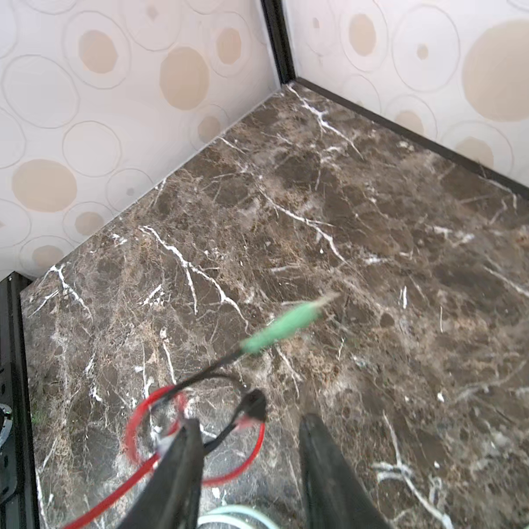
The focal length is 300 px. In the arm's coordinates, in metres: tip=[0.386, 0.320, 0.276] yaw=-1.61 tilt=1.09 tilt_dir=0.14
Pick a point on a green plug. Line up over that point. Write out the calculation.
Green plug: at (282, 323)
Going straight down, the gripper lands at: (329, 459)
Offset right in the picture ≈ -0.039 m
Offset up in the picture ≈ 0.142 m
Picture right, in the arm's axes = (cos(yaw), sin(yaw)) = (cos(-1.61), sin(-1.61)) = (-0.039, -0.999)
Picture up, in the arm's axes = (-sin(yaw), cos(yaw)) = (0.999, -0.039)
Move = offset right · picture right + offset up · picture up = -0.039 · (-0.039, -0.999) + 0.142 · (0.999, -0.039) = (0.143, 0.033) m
Goal = tip + move = (0.386, 0.320) + (0.143, 0.033) = (0.529, 0.353) m
Length of the move = √(0.143² + 0.033²) = 0.147 m
Lined up already (within 0.02 m)? 0.147 ≥ 0.02, so no
